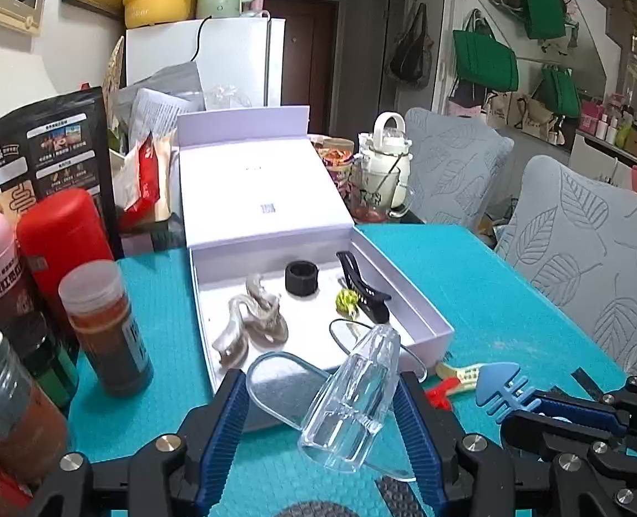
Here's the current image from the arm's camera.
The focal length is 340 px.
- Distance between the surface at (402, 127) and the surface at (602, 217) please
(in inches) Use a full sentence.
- As the crow flies, the surface at (402, 127) to the surface at (602, 217) is 18 inches.
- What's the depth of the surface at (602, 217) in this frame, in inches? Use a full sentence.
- Seen from the camera, the surface at (602, 217) lies at a depth of 18 inches.
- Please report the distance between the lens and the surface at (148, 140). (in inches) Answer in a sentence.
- The distance between the camera and the surface at (148, 140) comes out to 18 inches.
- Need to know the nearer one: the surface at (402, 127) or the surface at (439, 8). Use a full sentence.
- Weighing the surface at (402, 127) against the surface at (439, 8) for camera distance, the nearer is the surface at (402, 127).
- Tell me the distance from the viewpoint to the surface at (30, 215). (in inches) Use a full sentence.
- The surface at (30, 215) has a depth from the camera of 10 inches.
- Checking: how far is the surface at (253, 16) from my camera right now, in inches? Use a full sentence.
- The camera is separated from the surface at (253, 16) by 36 inches.
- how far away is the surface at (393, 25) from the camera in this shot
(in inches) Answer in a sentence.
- The distance between the camera and the surface at (393, 25) comes out to 99 inches.
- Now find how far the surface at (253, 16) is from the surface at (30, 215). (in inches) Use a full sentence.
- distance from the surface at (30, 215) to the surface at (253, 16) is roughly 39 inches
